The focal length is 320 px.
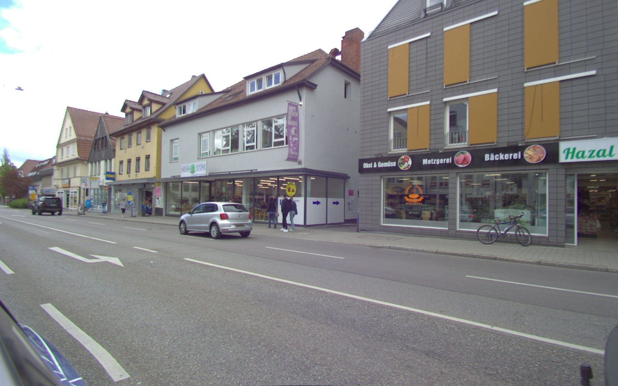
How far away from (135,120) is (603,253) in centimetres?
3817

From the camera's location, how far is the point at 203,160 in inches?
966

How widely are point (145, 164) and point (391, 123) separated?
2584 cm

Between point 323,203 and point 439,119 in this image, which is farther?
point 323,203

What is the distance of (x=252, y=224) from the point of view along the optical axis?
1186cm

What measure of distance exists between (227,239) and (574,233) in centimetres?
1186

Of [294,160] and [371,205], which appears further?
[294,160]

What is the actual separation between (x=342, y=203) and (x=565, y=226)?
1212 cm

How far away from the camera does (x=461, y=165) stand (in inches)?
489

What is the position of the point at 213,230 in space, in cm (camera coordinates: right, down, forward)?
(-354, 149, 1257)

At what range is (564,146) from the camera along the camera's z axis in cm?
1031

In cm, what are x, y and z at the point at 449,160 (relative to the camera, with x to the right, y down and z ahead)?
(570, -121, 1261)

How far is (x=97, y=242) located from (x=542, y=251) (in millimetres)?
13850

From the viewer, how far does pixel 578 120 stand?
33.5ft

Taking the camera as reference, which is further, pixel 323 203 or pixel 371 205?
pixel 323 203

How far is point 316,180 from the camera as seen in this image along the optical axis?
74.5ft

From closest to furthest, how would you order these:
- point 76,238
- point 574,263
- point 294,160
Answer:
point 574,263
point 76,238
point 294,160

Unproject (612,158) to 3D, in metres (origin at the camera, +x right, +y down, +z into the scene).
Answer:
(9.27, -0.97, 9.67)

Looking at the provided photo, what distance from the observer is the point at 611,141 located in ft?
31.5

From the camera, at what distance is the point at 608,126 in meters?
9.75

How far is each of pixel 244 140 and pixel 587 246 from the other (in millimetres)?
18029

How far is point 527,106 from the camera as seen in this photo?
11.0m

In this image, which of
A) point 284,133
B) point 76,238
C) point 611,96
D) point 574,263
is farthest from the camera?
point 284,133
